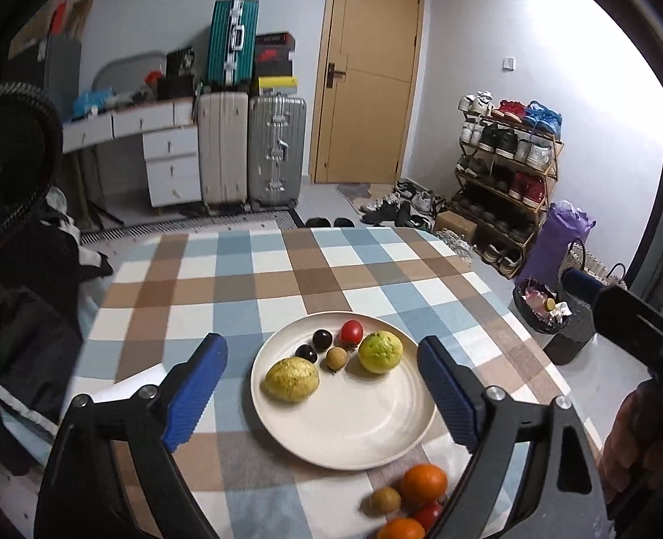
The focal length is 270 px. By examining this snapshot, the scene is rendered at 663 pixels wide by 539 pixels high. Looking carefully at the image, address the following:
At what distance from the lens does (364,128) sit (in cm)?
238.2

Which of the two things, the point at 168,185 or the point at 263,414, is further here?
the point at 168,185

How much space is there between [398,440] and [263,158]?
1840 millimetres

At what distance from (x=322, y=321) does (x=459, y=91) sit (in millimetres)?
2661

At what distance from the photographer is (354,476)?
22.0 cm

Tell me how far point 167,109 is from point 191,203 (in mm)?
753

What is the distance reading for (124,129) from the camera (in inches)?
46.47

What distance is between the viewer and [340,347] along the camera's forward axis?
33.2 centimetres

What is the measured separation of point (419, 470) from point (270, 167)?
1.898 metres

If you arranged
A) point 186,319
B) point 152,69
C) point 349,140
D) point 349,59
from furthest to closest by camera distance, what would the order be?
point 349,140 → point 349,59 → point 152,69 → point 186,319

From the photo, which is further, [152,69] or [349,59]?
[349,59]

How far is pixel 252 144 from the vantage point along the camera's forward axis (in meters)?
1.653

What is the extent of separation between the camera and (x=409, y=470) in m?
0.203

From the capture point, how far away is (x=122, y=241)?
139.8cm

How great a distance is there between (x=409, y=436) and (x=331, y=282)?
0.307m

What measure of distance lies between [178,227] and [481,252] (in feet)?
7.209

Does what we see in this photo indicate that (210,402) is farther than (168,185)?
No

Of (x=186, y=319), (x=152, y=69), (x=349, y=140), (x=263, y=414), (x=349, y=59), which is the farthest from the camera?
(x=349, y=140)

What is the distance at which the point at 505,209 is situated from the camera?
1641mm

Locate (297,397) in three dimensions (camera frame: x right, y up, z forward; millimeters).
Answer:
(-35, -136, 261)

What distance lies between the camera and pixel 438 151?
240.3cm

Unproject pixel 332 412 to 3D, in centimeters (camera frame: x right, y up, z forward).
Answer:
(0.2, -16.8, 28.2)

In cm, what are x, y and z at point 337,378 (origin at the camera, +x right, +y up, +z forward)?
(0.9, -14.0, 32.2)
